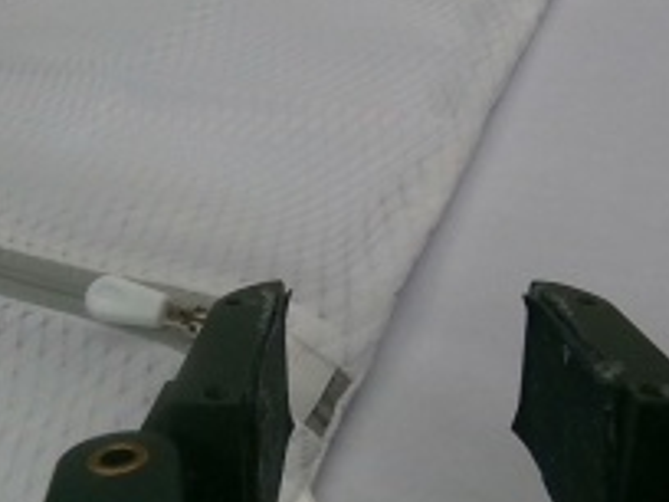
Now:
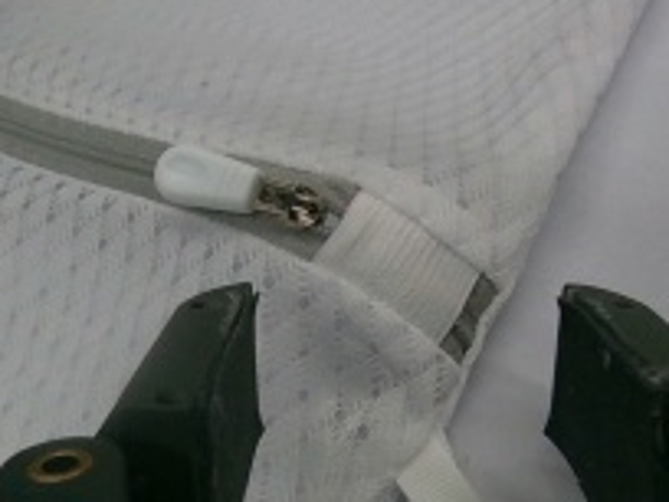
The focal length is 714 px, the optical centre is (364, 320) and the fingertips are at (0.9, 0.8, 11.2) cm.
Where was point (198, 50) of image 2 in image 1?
[120, 193]
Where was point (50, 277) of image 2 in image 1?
out of view
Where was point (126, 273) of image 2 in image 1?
[61, 376]
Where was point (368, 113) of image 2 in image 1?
[255, 245]
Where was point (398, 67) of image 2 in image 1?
[281, 207]
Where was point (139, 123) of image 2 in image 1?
[71, 255]
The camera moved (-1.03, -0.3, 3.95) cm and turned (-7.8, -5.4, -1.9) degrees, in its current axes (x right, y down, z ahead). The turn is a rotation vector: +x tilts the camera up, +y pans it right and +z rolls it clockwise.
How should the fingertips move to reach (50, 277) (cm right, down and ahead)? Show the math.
In image 1: out of view, so can't triangulate
Depth by eye ~ 13.7 cm
Right of the camera = (x - centre x) * depth / focal length = (50 - 364) * 13.7 / 714 = -6.0 cm
Down from the camera = (y - centre y) * depth / focal length = (277 - 320) * 13.7 / 714 = -0.8 cm
Offset = (right, down, depth) - fingertips = (-6.0, -0.8, 13.7) - (0.9, 0.8, 11.2) = (-6.9, -1.6, 2.5) cm
Between the fingers? no
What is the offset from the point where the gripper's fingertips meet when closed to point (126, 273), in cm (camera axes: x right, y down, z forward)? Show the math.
In image 1: (61, 376)
Lens distortion: small, but the parallax is too slight for a reliable depth
Depth by eye ~ 13.0 cm
Right of the camera = (x - centre x) * depth / focal length = (126 - 364) * 13.0 / 714 = -4.3 cm
Down from the camera = (y - centre y) * depth / focal length = (273 - 320) * 13.0 / 714 = -0.9 cm
Offset = (right, down, depth) - fingertips = (-4.3, -0.9, 13.0) - (0.9, 0.8, 11.2) = (-5.2, -1.7, 1.8) cm
Between the fingers? no
